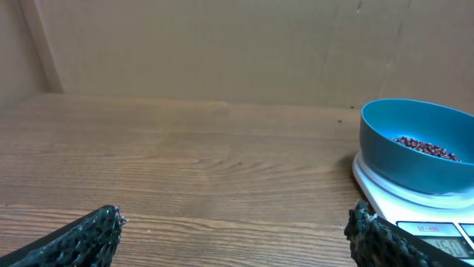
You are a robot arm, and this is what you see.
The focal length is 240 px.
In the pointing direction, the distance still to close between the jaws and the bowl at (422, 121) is 27.4 cm.
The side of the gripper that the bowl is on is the right.
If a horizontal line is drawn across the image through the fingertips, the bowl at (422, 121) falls above it.
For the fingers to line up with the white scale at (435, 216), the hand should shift 23.3 cm right.
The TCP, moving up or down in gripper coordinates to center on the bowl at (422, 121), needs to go 7.4 cm down.
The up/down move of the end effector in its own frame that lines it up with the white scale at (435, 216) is 13.7 cm down.
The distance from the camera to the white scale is 28.0 cm.
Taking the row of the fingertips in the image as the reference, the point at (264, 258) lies below it.
